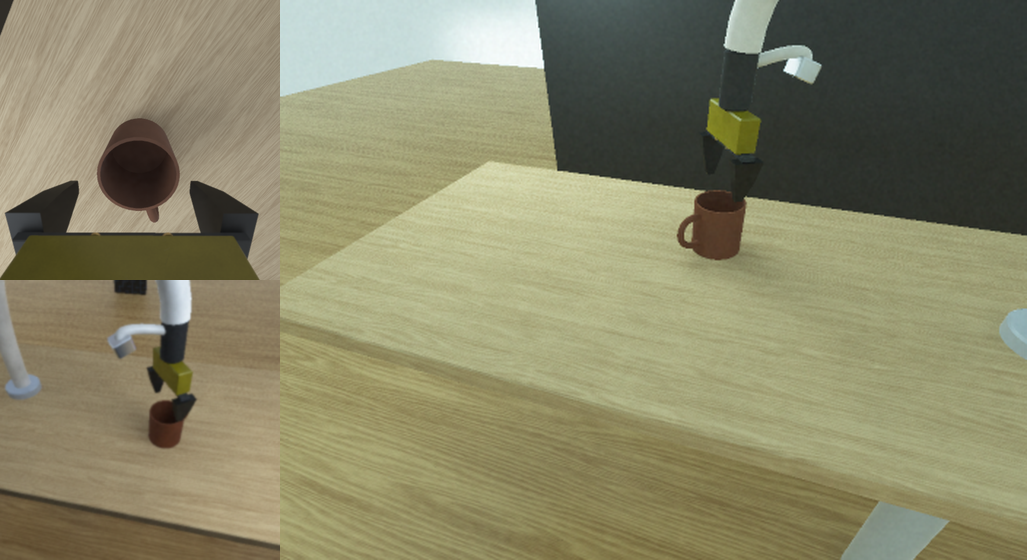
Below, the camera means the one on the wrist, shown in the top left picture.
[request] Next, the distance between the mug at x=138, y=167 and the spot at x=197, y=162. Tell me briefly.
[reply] roughly 76 mm
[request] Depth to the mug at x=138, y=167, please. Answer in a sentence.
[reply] It's 253 mm away.
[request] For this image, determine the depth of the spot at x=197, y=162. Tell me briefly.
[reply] Estimated at 254 mm.
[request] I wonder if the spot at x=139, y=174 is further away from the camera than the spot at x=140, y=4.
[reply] Yes.
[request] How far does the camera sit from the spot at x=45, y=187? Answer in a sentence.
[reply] I'd estimate 268 mm.
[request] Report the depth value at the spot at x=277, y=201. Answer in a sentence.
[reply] It's roughly 271 mm from the lens.
